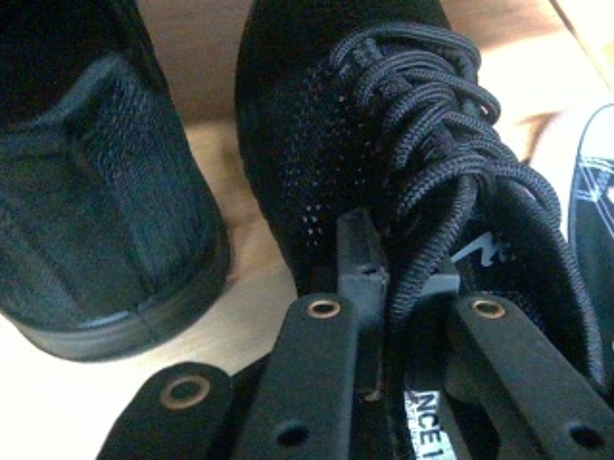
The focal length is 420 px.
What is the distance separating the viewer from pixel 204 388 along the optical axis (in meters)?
0.061

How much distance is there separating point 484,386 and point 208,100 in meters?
0.201

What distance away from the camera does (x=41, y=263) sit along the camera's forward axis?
105 millimetres

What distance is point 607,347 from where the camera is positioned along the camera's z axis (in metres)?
0.177

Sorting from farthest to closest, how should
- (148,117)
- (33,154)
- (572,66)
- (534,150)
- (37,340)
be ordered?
(572,66) → (534,150) → (37,340) → (148,117) → (33,154)

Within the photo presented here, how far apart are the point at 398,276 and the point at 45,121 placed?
0.070m

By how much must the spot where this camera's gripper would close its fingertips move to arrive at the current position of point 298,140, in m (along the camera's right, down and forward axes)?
(-0.022, -0.036, 0.019)

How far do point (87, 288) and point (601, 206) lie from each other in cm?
22.5

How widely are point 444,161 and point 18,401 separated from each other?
0.181m

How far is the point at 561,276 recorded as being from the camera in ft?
0.283

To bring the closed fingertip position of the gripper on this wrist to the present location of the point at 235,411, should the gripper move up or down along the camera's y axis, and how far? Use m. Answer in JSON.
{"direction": "down", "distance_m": 0.018}

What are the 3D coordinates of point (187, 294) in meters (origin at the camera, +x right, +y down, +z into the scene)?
(-0.042, 0.023, 0.151)

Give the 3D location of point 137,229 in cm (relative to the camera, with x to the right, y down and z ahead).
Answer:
(-4.5, 0.0, 11.6)

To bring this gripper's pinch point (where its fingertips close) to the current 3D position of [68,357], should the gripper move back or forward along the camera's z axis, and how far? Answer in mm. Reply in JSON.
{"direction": "forward", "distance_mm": 36}

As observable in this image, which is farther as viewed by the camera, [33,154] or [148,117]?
[148,117]

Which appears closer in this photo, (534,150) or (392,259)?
(392,259)

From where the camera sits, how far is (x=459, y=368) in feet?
0.239

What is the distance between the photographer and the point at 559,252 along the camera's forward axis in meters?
0.086

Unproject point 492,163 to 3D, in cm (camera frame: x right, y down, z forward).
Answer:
(4.2, -1.5, 9.2)

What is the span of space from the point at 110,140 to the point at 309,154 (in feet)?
0.182

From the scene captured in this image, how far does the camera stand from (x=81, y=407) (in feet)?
0.566

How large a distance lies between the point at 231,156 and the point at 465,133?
0.452ft

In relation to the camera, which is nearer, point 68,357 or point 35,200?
point 35,200

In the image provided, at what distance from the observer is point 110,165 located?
96 mm

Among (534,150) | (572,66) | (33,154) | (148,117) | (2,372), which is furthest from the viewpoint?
(572,66)

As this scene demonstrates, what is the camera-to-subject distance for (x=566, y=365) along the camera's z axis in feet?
0.186

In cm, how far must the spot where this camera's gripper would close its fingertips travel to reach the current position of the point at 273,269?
9.7
